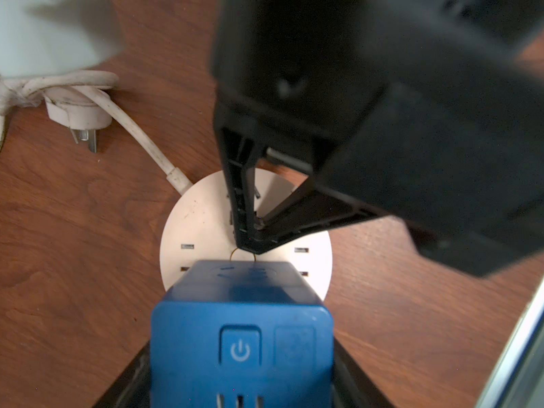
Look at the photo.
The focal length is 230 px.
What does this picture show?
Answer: It shows a black gripper and a blue device above a round white object with slots and a cord on a wood-grain surface.
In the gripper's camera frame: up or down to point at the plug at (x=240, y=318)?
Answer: Up.
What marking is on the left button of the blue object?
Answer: A power symbol
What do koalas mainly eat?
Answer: Eucalyptus leaves
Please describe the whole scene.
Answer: A round white object with slots and a white cord rests on a brown wood-grain surface, with black gripper parts reaching over it. A blue device with a button is at the bottom of the view. A white plug and a coiled cord lie at the upper left, next to a pale object.
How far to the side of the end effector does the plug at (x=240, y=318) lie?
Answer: Left 1 mm.
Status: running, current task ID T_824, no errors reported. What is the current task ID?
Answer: T_824
